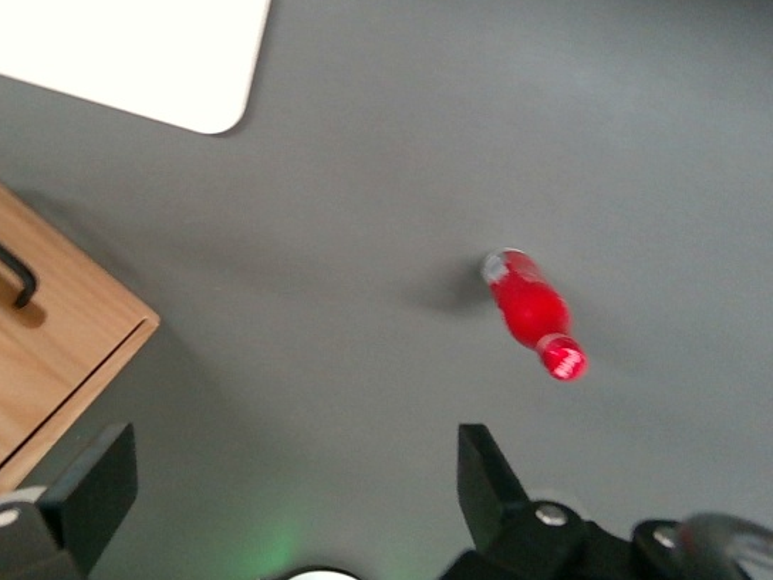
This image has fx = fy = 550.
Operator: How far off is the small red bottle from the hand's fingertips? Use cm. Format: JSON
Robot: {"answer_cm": 32.8}
